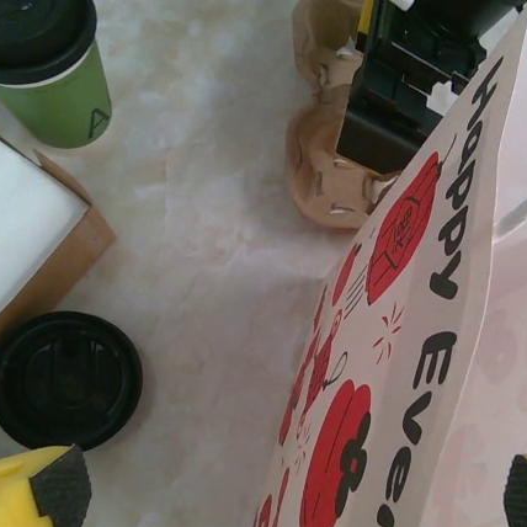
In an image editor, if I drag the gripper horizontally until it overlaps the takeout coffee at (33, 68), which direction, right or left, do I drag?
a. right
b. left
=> b.
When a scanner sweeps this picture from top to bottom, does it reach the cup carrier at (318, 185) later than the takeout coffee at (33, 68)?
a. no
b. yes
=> b.
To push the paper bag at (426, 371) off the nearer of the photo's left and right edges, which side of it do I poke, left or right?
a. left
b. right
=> a.
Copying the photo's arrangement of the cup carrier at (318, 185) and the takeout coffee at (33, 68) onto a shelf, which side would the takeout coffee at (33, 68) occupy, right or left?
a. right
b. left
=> b.
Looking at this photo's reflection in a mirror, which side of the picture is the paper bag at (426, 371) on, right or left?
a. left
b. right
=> a.
